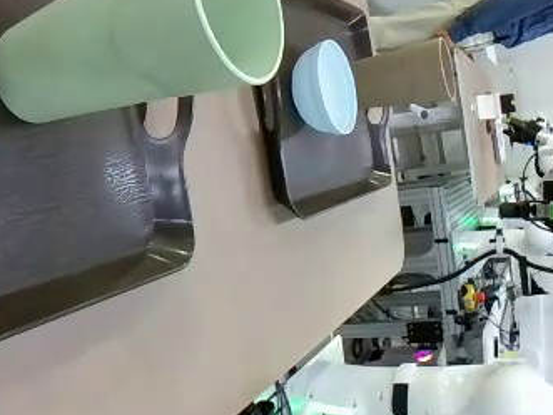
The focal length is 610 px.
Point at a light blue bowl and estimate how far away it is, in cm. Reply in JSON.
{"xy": [321, 76], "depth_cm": 72.0}
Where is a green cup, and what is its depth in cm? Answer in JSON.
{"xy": [184, 20], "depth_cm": 27.5}
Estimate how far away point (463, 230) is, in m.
3.139
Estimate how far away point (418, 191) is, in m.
3.047
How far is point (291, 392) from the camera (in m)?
1.039
